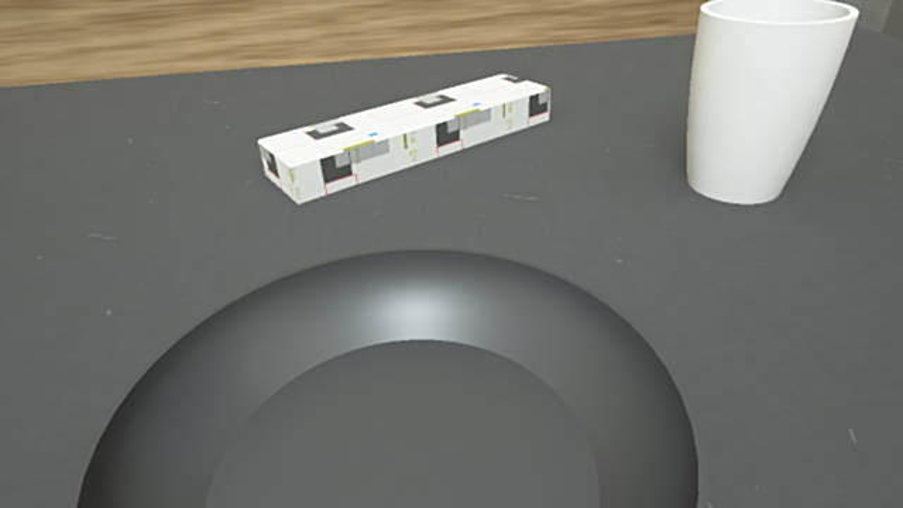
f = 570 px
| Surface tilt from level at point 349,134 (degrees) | 0° |
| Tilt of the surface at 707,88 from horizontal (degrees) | 86° |
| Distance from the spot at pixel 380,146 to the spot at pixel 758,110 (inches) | 6 in |
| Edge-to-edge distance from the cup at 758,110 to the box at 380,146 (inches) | 3 in |
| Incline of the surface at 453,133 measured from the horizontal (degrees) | 90° |
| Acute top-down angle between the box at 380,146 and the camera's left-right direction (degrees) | 36° |
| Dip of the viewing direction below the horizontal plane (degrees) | 33° |
